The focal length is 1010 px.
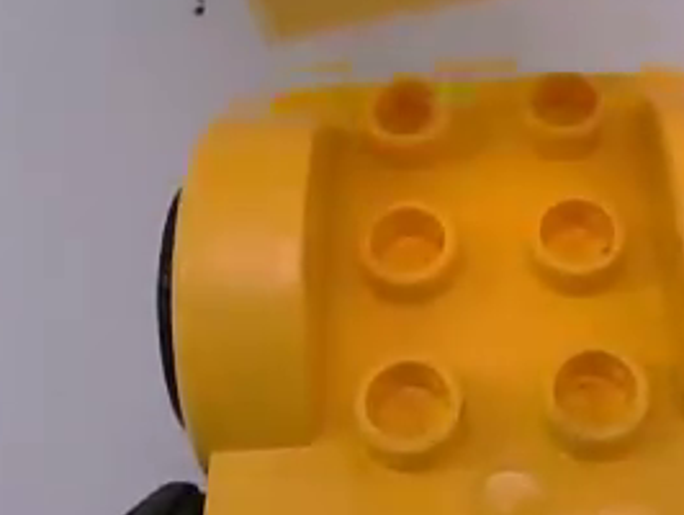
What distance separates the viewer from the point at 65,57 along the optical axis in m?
0.149

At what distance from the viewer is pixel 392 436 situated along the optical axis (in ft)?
0.287

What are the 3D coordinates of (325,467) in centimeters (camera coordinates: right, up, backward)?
(-0.1, -1.7, -8.7)

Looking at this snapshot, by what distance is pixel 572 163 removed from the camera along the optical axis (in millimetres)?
96

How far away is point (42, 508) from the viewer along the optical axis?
0.116 m

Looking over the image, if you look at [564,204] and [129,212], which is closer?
[564,204]

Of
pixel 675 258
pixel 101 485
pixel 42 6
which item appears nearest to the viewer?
pixel 675 258

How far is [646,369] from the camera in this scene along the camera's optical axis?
86 millimetres

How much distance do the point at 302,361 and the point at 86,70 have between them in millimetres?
77

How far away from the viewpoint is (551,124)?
0.098 meters

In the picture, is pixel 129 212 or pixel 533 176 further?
pixel 129 212

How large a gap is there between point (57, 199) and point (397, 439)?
0.069 meters

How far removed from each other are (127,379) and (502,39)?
68 millimetres

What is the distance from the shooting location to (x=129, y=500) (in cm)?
11.5

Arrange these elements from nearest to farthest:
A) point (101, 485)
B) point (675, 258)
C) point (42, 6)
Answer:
point (675, 258) → point (101, 485) → point (42, 6)

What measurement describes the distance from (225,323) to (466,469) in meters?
0.023

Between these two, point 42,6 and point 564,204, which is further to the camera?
point 42,6

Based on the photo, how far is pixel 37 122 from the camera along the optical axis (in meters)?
0.143

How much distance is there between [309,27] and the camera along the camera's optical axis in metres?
0.080

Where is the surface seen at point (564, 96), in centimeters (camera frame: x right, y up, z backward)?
(2.2, 1.6, -9.9)

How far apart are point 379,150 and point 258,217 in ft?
0.053

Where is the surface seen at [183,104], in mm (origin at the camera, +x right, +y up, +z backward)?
(-21, 21, -142)

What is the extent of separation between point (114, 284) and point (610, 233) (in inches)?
2.53
